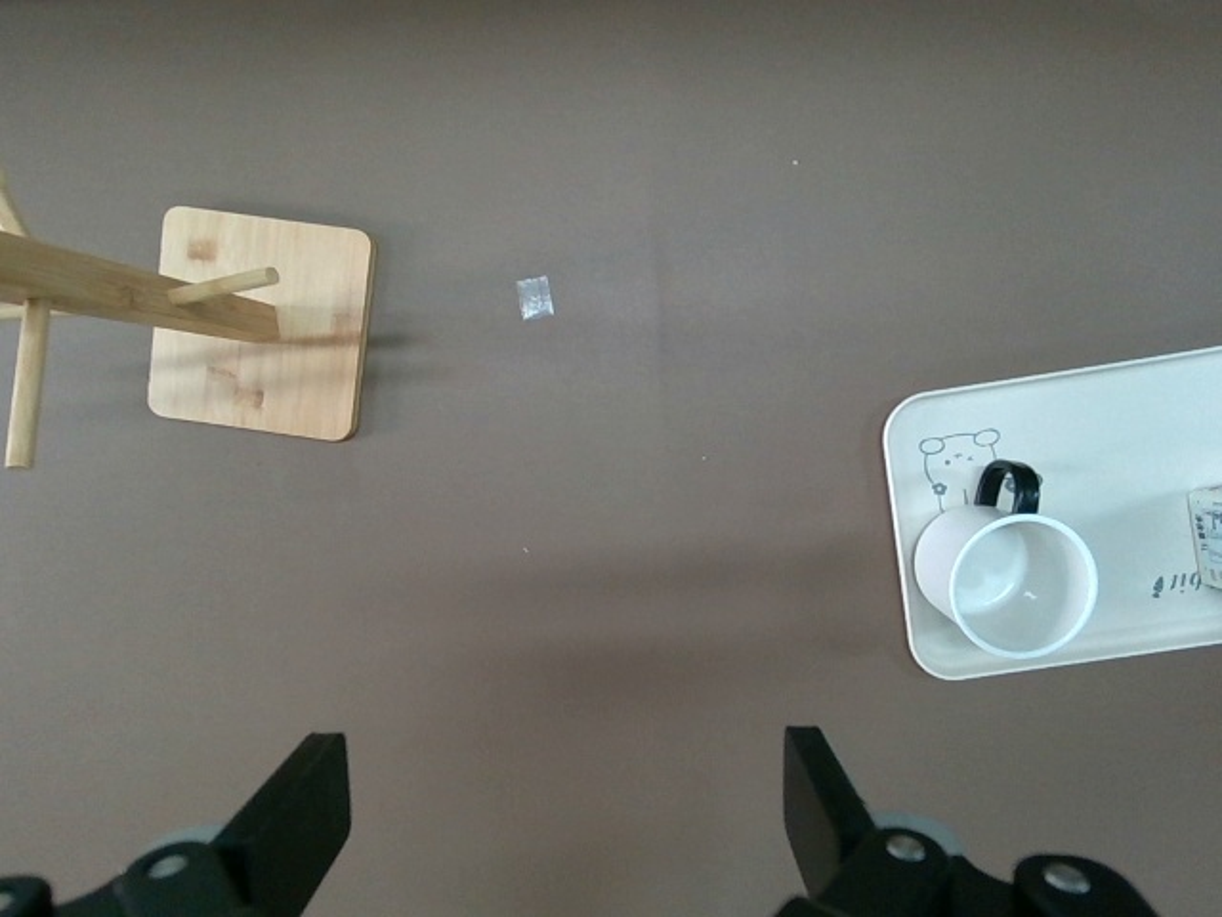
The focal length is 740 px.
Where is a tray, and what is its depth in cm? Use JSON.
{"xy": [1121, 438], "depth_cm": 54.5}
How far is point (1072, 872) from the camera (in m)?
0.095
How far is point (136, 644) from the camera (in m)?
0.584
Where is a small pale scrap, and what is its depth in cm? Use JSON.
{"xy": [531, 291], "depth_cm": 55.6}
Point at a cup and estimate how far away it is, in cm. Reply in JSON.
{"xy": [1012, 574], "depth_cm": 55.6}
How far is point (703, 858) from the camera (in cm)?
57.7
